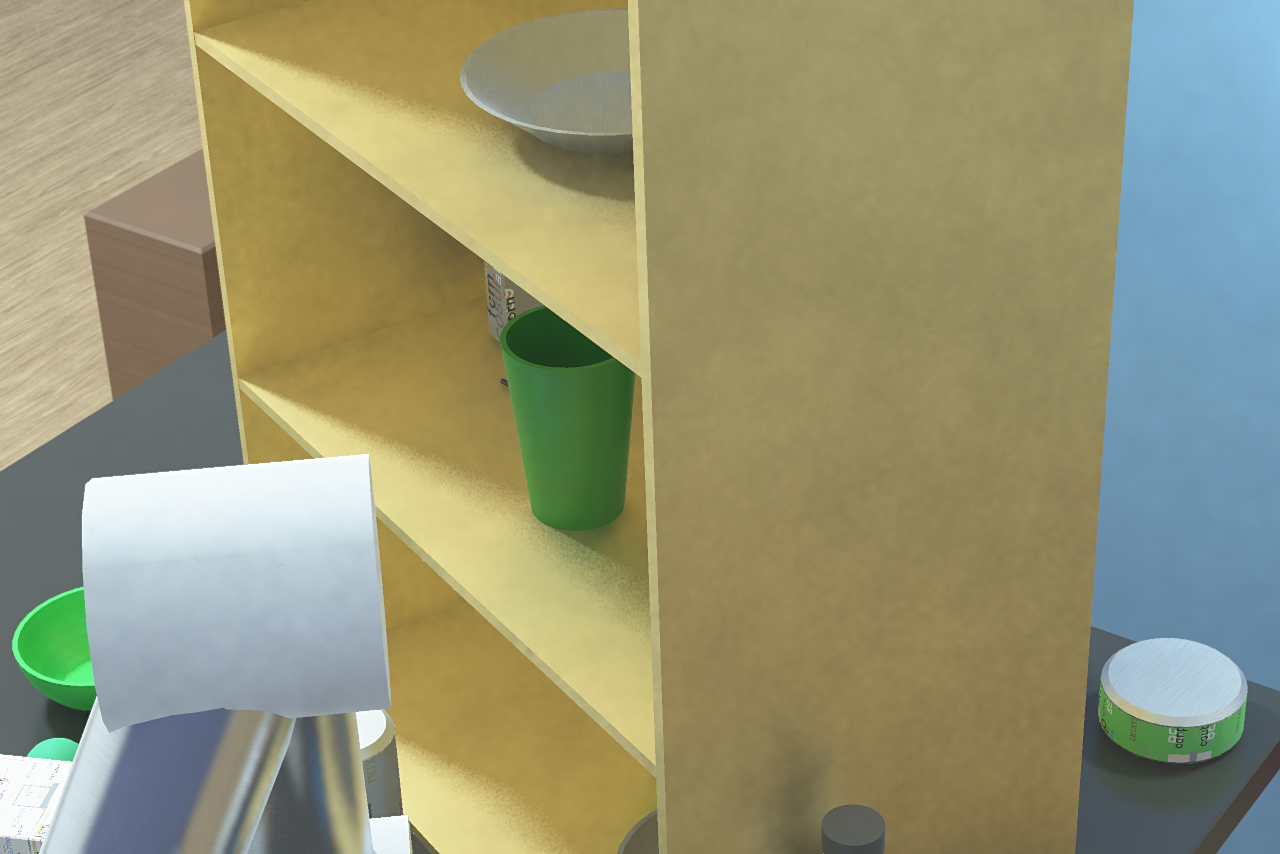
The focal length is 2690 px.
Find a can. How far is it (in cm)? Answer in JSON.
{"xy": [1172, 701], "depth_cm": 156.4}
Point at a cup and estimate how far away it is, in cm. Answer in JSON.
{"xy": [568, 420], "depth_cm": 135.6}
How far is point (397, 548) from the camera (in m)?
1.67
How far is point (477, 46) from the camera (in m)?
1.41
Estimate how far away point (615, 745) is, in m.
1.59
